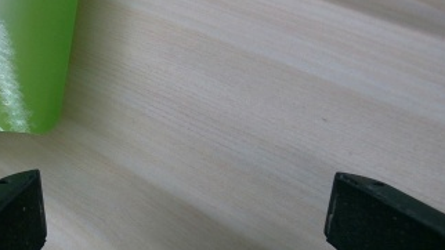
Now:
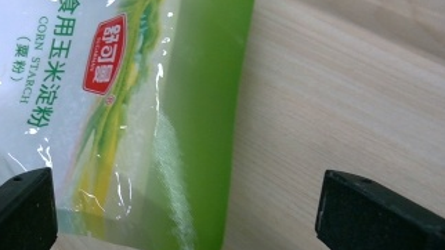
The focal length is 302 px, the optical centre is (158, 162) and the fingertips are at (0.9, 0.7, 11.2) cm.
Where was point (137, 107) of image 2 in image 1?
out of view
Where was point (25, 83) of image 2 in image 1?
out of view
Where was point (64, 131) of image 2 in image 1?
out of view
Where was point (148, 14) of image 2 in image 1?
out of view
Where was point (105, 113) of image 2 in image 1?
out of view
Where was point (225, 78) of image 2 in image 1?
out of view
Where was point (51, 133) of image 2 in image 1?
out of view
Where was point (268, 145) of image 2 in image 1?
[124, 59]
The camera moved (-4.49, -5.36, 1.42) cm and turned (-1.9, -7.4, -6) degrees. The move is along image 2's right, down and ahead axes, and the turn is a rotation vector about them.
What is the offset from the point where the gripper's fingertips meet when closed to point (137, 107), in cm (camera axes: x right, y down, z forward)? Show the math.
Same point in image 1: out of view, so can't triangulate
Estimated depth ≈ 11.8 cm
Right of the camera = (x - centre x) * depth / focal length = (137 - 158) * 11.8 / 302 = -0.8 cm
Down from the camera = (y - centre y) * depth / focal length = (107 - 162) * 11.8 / 302 = -2.1 cm
Offset = (right, down, depth) - fingertips = (-0.8, -2.1, 11.8) - (0.9, 0.7, 11.2) = (-1.7, -2.8, 0.6) cm
If I closed now, would that point be between the fingertips? no
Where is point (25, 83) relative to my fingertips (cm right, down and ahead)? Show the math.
Same point in image 1: out of view, so can't triangulate
Estimated depth ≈ 14.5 cm
Right of the camera = (x - centre x) * depth / focal length = (25 - 158) * 14.5 / 302 = -6.4 cm
Down from the camera = (y - centre y) * depth / focal length = (83 - 162) * 14.5 / 302 = -3.8 cm
Offset = (right, down, depth) - fingertips = (-6.4, -3.8, 14.5) - (0.9, 0.7, 11.2) = (-7.3, -4.5, 3.3) cm
If I closed now, would that point be between the fingertips? no
